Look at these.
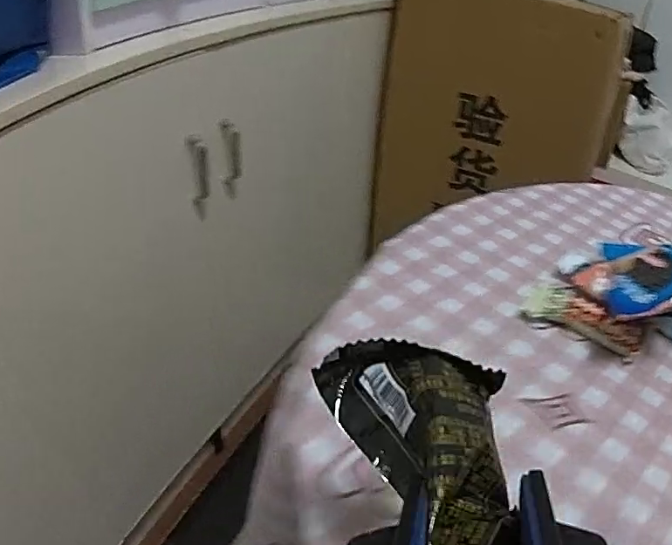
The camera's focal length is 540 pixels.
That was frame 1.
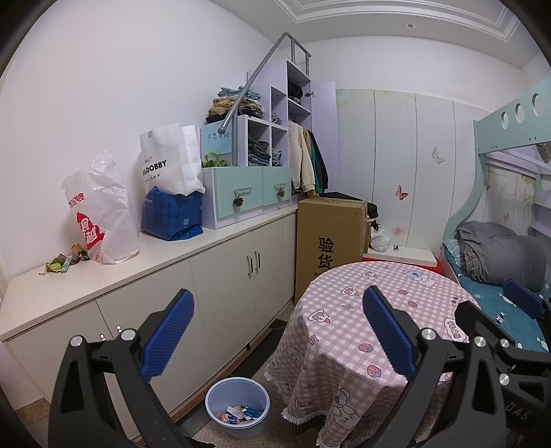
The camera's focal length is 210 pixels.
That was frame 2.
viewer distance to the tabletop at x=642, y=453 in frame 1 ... 21.1 cm
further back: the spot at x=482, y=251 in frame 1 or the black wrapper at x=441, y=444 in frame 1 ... the spot at x=482, y=251 in frame 1
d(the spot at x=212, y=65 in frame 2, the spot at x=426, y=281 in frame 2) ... 173.5 cm
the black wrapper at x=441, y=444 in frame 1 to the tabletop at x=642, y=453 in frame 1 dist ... 16.0 cm
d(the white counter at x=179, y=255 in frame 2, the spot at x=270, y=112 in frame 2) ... 106.0 cm
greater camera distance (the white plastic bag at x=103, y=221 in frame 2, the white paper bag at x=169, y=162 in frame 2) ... the white paper bag
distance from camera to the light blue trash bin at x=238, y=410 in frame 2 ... 69.4 cm
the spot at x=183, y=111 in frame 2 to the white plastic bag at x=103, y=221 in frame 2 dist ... 82.4 cm
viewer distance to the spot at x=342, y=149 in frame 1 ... 108.9 cm
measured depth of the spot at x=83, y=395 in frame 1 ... 67.3 cm
